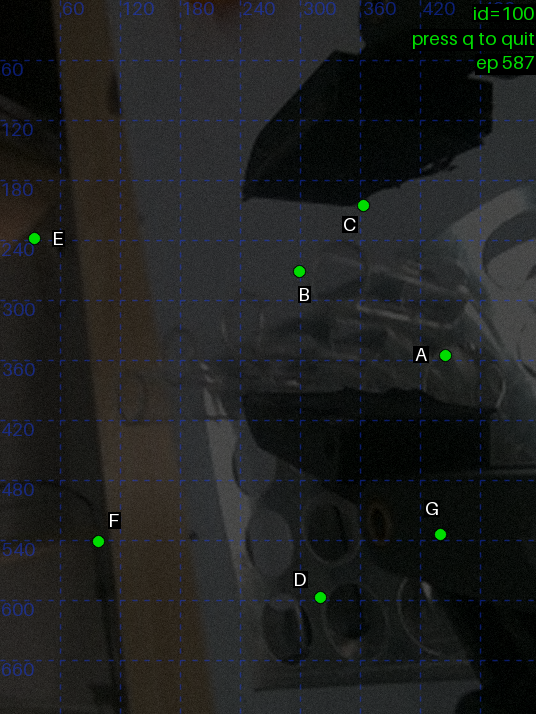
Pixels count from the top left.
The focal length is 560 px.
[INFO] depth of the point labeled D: 5.8 inches
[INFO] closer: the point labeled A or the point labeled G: the point labeled G
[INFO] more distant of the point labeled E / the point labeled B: the point labeled E
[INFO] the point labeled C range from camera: 9.6 inches
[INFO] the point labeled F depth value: 60.6 inches
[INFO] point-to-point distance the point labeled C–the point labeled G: 8.0 inches
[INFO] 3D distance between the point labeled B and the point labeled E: 78.5 inches
